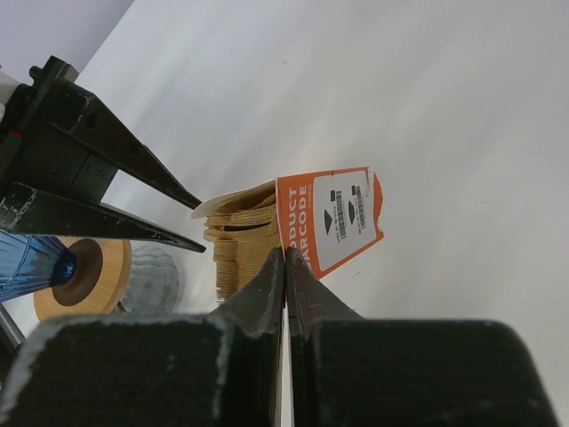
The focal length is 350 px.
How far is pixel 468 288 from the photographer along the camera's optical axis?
0.31 meters

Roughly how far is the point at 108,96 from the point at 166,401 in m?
0.72

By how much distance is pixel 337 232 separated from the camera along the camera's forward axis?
177 millimetres

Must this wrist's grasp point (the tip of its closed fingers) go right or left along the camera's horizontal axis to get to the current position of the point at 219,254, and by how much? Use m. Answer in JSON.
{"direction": "left", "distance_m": 0.035}

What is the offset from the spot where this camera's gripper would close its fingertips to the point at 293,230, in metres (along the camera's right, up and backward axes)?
(0.005, 0.008, 0.000)

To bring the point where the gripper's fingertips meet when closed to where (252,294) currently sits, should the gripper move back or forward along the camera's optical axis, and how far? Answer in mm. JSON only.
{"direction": "back", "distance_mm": 55}

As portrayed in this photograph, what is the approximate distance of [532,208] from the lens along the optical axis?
31.6cm

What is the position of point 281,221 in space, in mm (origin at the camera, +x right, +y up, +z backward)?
(-2, -5, -143)

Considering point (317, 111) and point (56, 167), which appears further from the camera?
point (317, 111)

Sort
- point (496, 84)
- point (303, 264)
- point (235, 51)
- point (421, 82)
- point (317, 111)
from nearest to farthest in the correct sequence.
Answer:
point (303, 264), point (496, 84), point (421, 82), point (317, 111), point (235, 51)

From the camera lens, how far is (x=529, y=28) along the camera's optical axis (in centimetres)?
38.4

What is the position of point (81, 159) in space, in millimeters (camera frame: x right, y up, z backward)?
(-109, 26, -188)

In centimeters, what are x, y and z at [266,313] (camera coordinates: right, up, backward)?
(-0.4, -2.4, -8.1)

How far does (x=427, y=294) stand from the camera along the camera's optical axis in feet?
1.06

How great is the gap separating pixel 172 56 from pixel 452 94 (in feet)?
1.53

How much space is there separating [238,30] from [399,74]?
28.8 cm

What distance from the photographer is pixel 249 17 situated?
572 millimetres

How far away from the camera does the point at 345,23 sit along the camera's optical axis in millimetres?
484

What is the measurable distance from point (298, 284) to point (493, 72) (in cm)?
39.0

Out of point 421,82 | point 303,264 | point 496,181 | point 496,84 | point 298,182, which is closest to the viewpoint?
point 303,264

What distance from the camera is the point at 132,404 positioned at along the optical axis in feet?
0.10

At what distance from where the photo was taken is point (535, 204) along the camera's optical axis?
317mm

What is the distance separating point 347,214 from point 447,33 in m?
0.35

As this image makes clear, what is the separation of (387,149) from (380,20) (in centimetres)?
19.6

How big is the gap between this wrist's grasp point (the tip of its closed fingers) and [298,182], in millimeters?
29

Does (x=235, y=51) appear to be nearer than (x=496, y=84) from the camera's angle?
No
